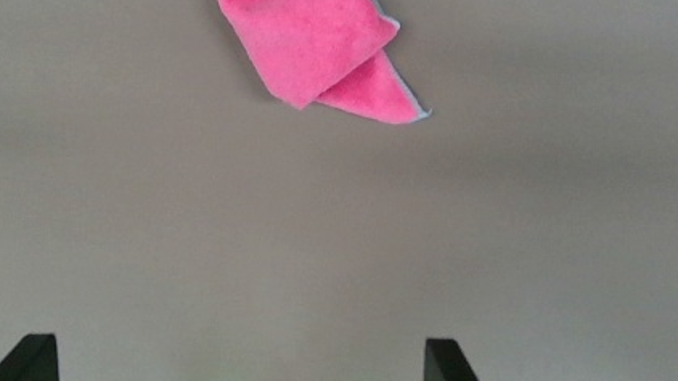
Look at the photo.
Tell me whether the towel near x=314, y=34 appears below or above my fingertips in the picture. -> Above
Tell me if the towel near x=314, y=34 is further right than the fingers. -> Yes
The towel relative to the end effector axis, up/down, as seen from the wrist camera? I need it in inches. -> 3.7 inches up
